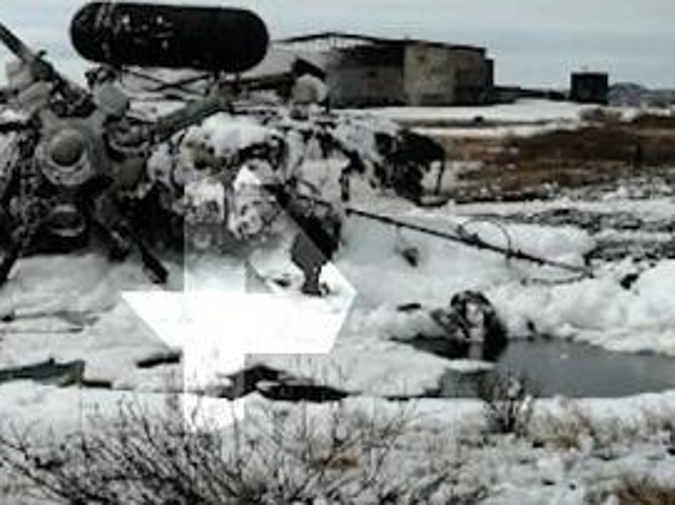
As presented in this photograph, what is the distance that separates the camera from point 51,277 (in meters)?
13.5

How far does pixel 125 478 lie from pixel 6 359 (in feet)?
17.7

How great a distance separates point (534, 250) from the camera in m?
15.9

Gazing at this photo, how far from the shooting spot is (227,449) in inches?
255

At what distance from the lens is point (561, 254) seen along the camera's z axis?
15762 millimetres

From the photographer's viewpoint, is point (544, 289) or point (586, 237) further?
point (586, 237)

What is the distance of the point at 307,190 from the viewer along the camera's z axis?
14435 mm

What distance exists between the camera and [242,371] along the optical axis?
998cm

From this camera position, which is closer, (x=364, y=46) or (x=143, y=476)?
(x=143, y=476)

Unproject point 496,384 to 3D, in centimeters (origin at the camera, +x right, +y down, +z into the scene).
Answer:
(107, 89, 892)

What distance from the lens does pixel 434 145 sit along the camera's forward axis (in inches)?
706

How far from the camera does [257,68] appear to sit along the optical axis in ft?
56.0

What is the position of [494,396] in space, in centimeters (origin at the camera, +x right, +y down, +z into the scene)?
(98, 90, 830)

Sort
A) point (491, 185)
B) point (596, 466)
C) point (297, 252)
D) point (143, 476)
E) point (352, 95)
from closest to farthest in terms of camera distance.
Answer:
1. point (143, 476)
2. point (596, 466)
3. point (297, 252)
4. point (491, 185)
5. point (352, 95)

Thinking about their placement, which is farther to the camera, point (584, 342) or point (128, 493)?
point (584, 342)

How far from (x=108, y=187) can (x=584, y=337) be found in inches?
201

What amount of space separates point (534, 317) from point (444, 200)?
36.0ft

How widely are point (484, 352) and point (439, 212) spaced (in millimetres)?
8522

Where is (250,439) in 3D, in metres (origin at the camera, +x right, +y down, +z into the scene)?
(-0.42, 0.90, 6.33)

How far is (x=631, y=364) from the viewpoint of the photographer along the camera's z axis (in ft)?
36.4

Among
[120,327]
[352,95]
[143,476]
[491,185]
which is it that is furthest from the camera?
[352,95]

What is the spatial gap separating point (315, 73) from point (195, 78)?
2133 millimetres

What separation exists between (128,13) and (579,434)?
979cm
